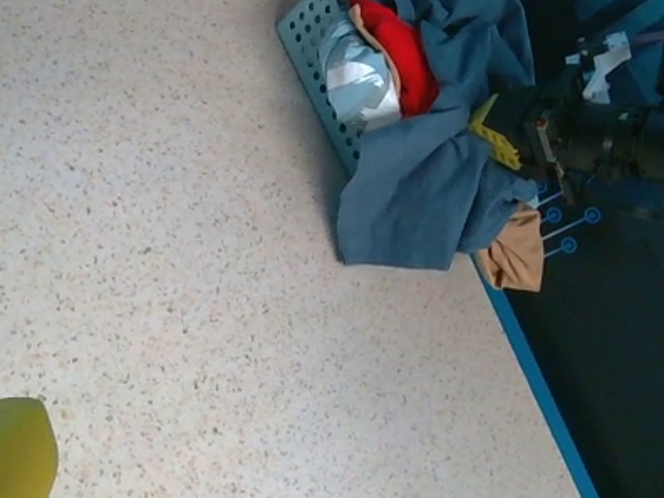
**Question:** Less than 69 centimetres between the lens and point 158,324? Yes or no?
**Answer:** Yes

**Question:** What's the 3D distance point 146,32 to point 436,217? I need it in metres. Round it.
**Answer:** 0.29 metres

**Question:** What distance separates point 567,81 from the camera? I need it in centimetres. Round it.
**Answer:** 49 centimetres

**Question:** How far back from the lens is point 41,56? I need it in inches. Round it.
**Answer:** 18 inches

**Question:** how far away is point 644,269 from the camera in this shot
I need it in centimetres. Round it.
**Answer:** 67 centimetres

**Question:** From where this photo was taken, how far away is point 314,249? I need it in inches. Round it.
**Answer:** 22 inches

